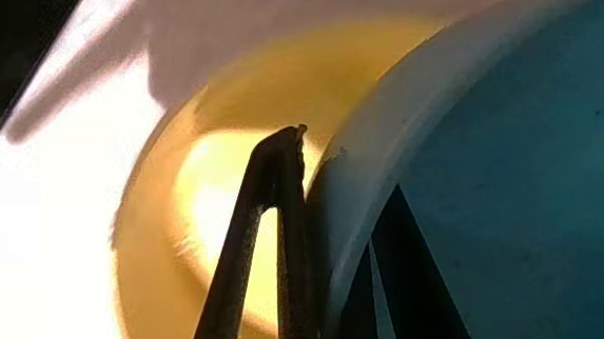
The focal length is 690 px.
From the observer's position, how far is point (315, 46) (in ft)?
0.646

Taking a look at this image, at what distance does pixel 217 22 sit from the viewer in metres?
0.192

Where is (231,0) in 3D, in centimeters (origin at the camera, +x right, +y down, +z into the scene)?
(-2.0, -4.7, 19.0)

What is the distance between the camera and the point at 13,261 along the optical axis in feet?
0.664

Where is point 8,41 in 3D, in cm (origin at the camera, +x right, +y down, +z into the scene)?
(-8.1, -3.6, 18.4)

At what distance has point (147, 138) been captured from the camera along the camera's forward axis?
19.8 centimetres

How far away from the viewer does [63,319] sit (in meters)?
0.210

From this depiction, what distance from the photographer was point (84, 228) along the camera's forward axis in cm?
20.3

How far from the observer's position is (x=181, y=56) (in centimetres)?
19.3

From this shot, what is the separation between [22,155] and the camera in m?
0.194

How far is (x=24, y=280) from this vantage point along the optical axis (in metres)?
0.205

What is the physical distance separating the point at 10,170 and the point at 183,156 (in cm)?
5.1

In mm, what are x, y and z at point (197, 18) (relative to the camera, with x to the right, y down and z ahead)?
(-29, -42, 190)
